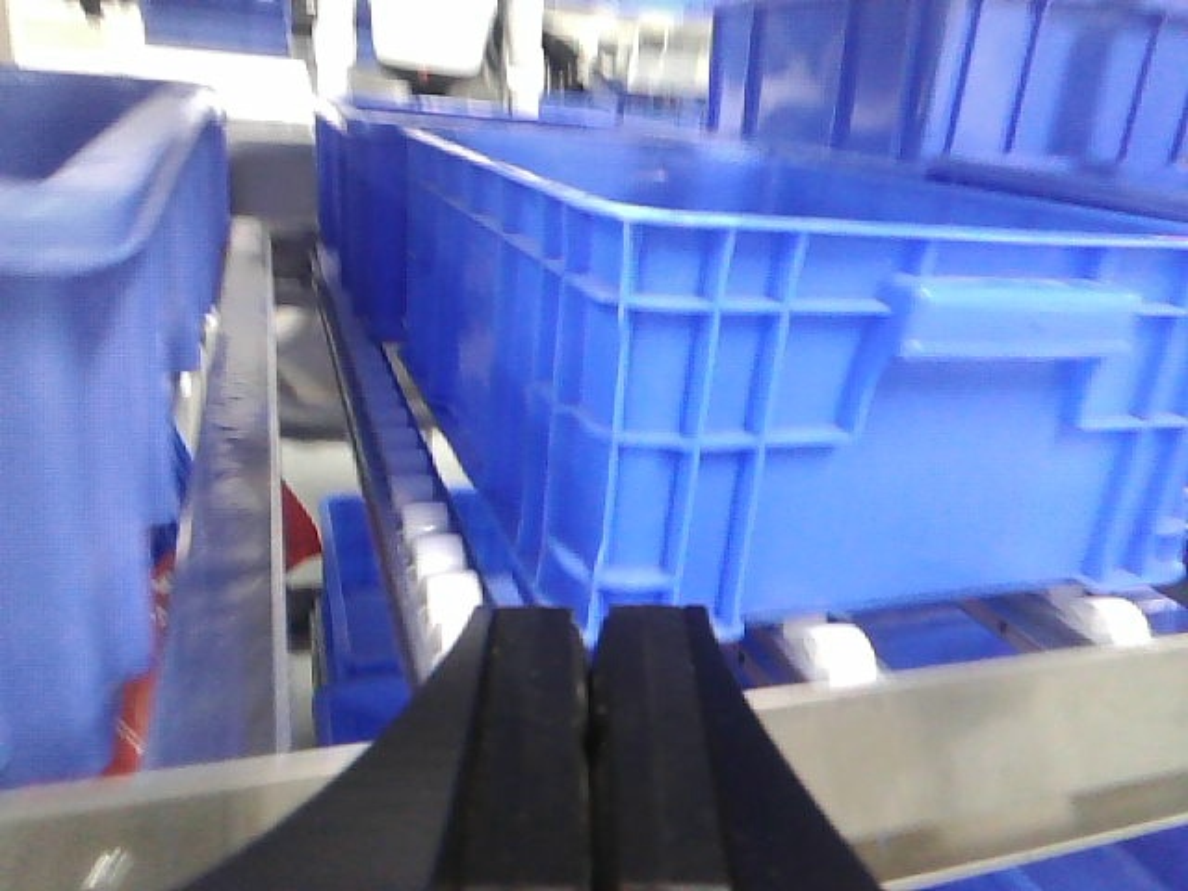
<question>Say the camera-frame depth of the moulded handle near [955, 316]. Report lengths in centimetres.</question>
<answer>I'd say 31.6 cm.</answer>
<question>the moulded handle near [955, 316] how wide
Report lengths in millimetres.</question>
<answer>Something like 29 mm.</answer>
